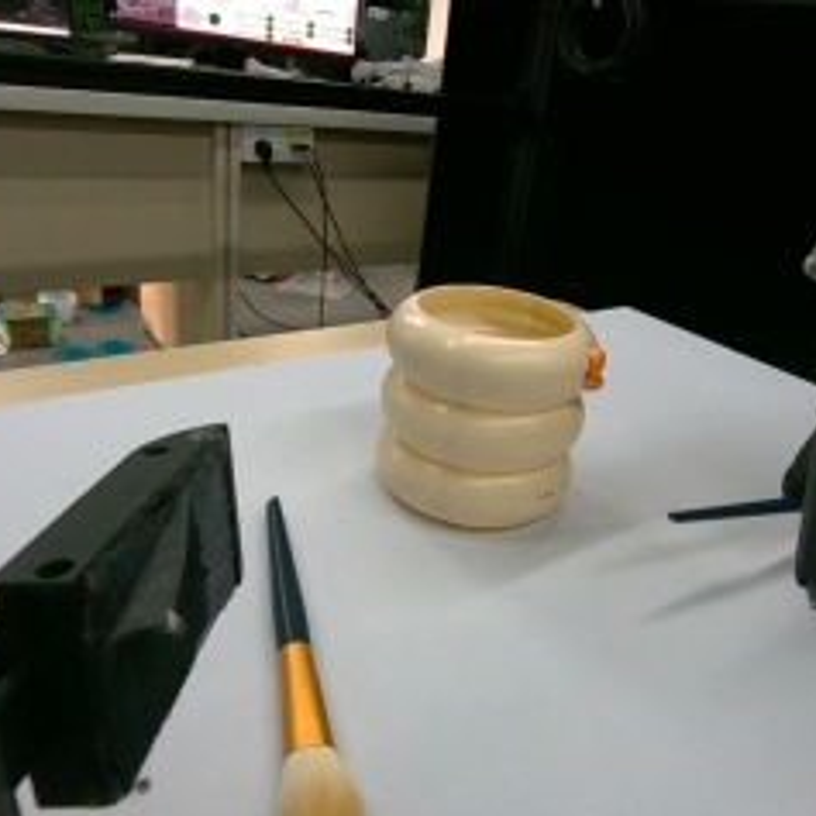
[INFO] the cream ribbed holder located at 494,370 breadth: 9.6cm
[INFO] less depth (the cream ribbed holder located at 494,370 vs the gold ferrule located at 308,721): the gold ferrule
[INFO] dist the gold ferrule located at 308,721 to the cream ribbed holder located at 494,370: 15.9cm
